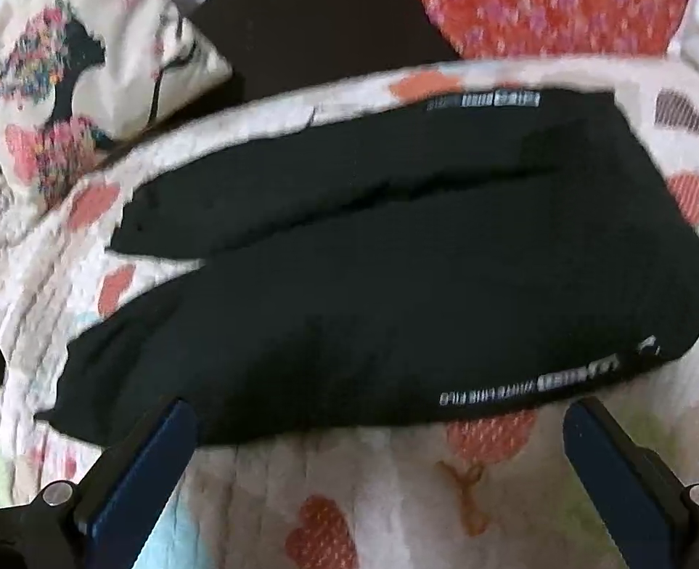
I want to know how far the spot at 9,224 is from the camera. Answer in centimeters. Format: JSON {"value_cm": 54.4}
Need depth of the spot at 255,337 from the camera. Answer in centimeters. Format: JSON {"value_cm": 31.1}
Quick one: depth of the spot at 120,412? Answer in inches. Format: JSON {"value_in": 12.2}
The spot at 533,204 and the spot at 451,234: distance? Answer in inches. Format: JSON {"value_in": 2.6}
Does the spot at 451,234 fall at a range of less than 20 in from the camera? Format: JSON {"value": true}
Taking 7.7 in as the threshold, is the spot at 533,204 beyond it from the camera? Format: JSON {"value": true}
